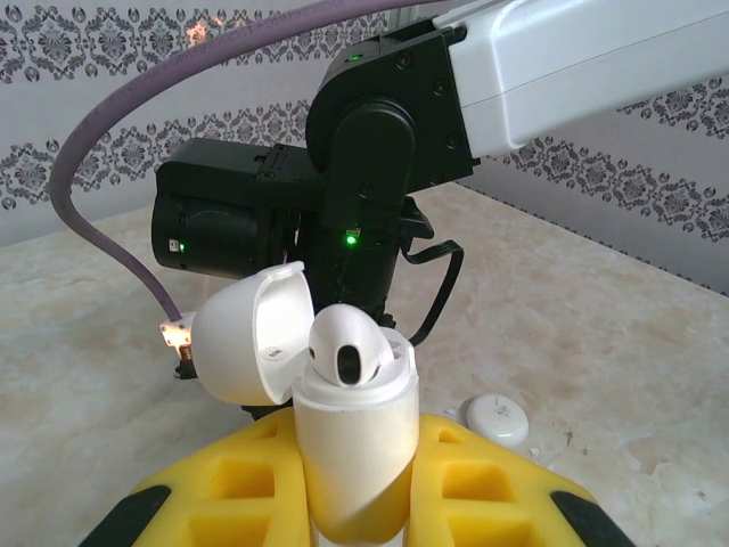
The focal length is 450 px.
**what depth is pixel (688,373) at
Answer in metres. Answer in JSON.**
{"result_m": 0.459}

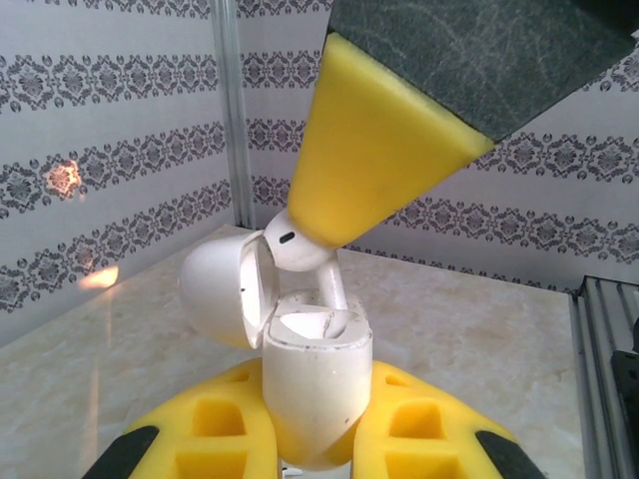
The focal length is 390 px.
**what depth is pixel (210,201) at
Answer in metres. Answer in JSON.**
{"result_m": 0.892}

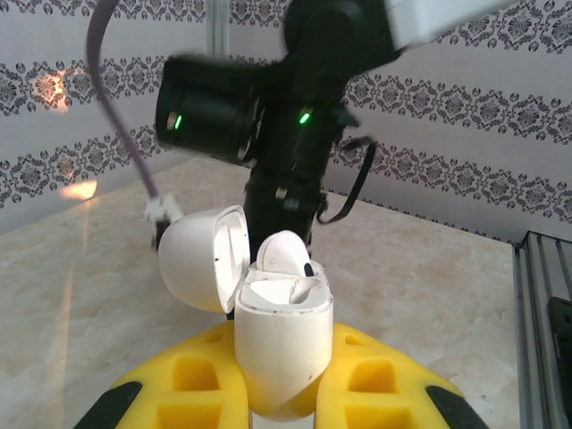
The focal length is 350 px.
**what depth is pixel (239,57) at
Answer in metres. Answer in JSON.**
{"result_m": 0.824}

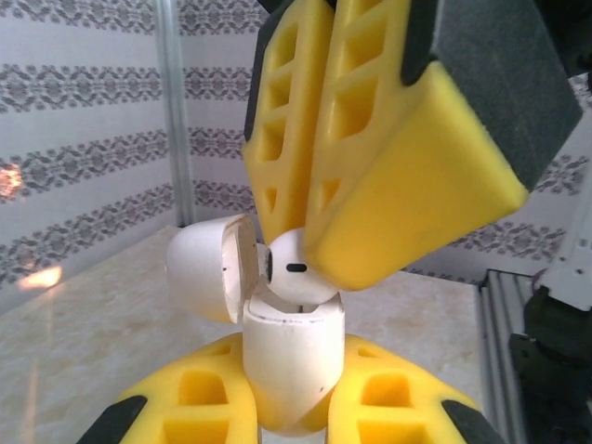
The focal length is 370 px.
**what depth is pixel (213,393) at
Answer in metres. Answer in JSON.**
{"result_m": 0.071}

